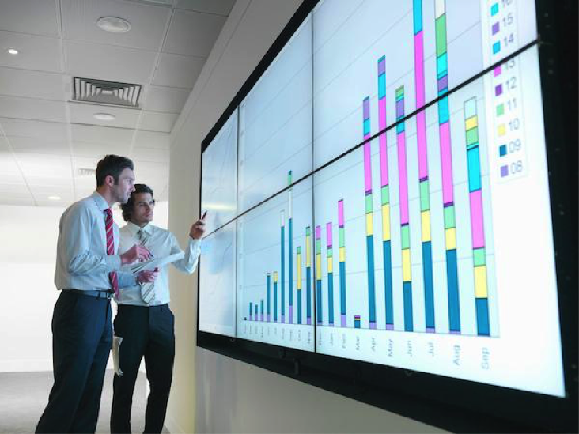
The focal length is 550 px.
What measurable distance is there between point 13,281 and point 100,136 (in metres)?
4.84

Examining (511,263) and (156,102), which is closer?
(511,263)

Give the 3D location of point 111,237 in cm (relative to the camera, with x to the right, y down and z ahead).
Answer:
(-82, 9, 254)

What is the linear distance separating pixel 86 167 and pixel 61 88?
2146 millimetres

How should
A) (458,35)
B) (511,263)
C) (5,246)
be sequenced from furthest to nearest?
(5,246)
(458,35)
(511,263)

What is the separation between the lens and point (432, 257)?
107 centimetres

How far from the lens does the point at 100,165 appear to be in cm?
264

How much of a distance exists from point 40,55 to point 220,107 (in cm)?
125

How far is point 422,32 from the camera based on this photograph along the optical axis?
1.15 m

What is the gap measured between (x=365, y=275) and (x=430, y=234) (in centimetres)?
27

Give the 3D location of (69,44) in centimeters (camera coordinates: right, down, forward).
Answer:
(-128, -100, 321)

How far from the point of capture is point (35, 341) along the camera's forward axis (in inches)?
336

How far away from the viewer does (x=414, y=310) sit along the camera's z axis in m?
1.12

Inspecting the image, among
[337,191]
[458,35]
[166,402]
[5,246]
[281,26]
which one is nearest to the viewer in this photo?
[458,35]

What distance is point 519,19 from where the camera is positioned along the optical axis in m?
0.88

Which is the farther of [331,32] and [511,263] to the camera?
[331,32]

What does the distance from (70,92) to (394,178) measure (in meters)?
3.36

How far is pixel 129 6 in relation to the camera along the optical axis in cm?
280

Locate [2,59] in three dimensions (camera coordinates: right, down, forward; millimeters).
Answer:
(-1772, -973, 3412)

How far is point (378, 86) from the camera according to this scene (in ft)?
4.28

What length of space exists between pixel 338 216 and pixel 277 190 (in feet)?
1.68

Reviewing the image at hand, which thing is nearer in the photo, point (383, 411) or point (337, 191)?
point (383, 411)

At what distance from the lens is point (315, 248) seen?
1.58m
